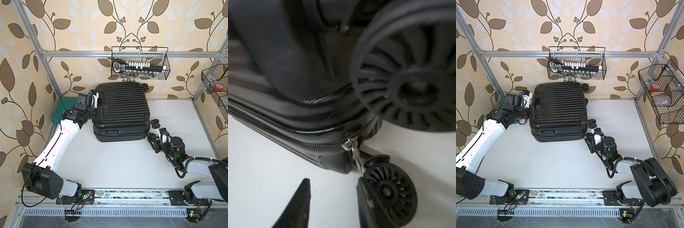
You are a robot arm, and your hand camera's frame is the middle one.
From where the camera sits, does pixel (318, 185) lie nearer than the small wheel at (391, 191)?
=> No.
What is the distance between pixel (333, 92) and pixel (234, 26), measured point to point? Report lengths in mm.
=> 57 millimetres.
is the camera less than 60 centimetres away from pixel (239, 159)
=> Yes.
